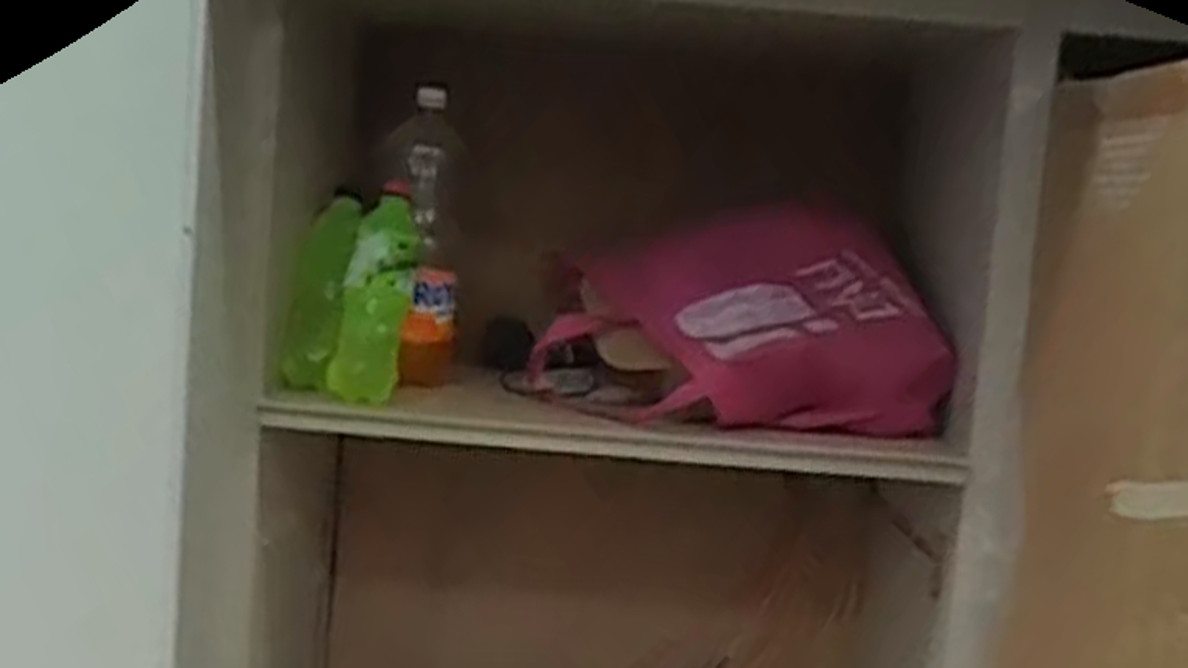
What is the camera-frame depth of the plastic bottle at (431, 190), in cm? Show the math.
Edges: (420, 83), (420, 386)
Physical span across the view ~ 31.7 cm
Apparent span = 386 - 83 = 303 px
Focal length ~ 1240 px
Depth = focal length * physical span / apparent span = 1240 * 31.7 / 303 = 129.7 cm
